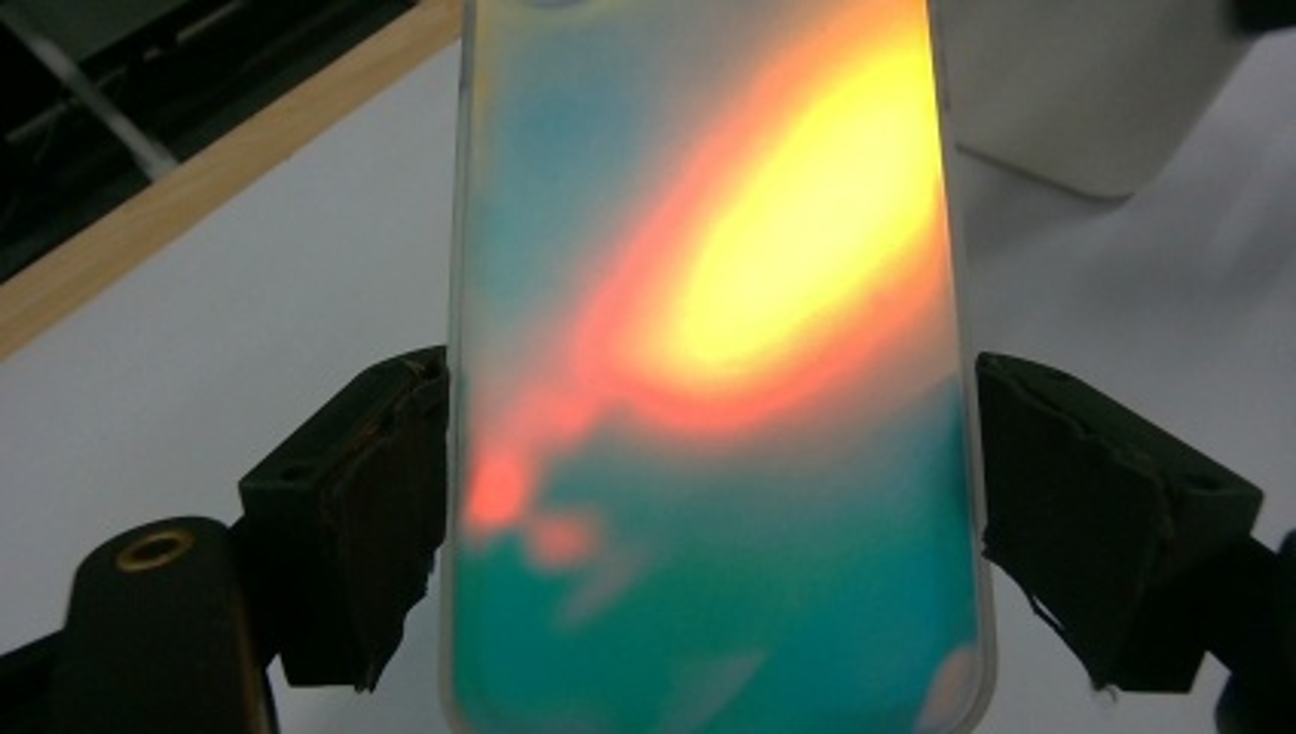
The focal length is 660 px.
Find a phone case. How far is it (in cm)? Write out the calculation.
Pixel: (713, 579)
Edge pixels: (456, 367), (961, 367)
Span in the image = 961 − 456 = 505 px
Actual span ≈ 6.2 cm
Distance from the camera = focal length × actual span / span in the image = 660 × 6.2 / 505 = 8.1 cm
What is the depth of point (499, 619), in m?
0.076
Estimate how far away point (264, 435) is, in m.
0.263
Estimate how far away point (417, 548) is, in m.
0.078
